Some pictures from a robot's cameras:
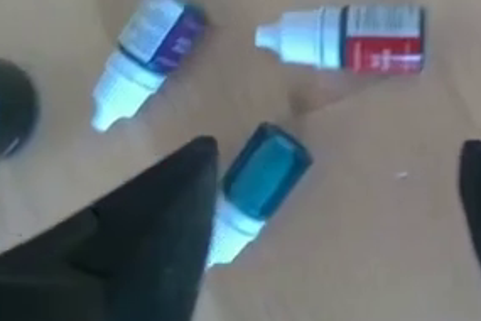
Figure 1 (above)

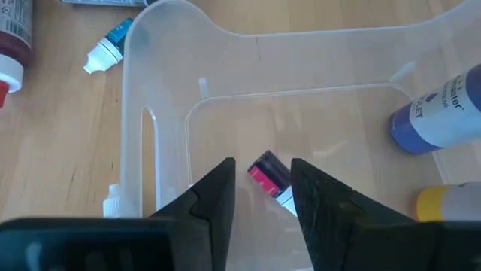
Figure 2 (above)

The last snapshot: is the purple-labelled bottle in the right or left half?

right

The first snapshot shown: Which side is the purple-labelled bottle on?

left

